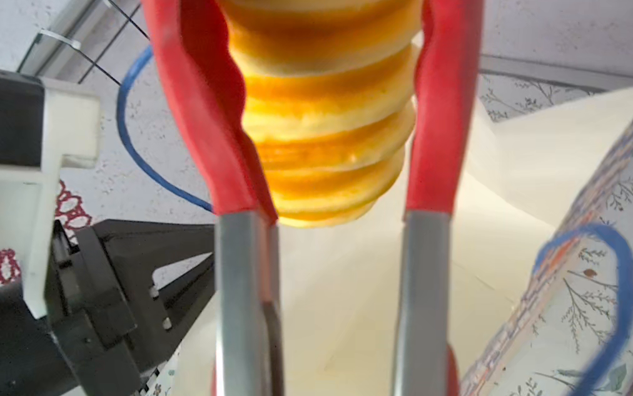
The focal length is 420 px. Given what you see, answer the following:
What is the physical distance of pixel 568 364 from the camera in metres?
0.394

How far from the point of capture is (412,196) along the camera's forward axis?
0.066 metres

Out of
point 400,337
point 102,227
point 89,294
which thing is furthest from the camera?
point 102,227

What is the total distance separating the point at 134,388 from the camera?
190 mm

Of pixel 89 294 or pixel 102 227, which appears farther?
pixel 102 227

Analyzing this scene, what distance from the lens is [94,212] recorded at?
24.75 inches

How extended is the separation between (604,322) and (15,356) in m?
0.464

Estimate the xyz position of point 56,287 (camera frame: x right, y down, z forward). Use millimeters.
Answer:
(-112, 37, 185)

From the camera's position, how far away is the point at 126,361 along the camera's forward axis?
18.5 cm

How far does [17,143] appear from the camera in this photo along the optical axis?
16.5 centimetres

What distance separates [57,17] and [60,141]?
43.7 cm

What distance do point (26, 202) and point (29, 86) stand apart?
0.044 meters

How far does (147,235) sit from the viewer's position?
222 millimetres

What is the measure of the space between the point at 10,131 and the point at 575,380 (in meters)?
0.464

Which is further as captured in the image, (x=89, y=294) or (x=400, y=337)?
(x=89, y=294)

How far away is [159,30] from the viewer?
0.072 meters

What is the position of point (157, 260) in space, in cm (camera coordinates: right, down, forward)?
(-7.9, 3.0, 21.3)

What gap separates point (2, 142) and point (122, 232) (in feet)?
0.225

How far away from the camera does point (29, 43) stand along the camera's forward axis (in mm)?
517

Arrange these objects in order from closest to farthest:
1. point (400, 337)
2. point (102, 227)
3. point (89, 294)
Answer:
point (400, 337) < point (89, 294) < point (102, 227)

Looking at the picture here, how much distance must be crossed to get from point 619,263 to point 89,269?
0.464 m

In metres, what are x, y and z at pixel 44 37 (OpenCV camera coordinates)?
(-0.316, -0.174, 0.509)
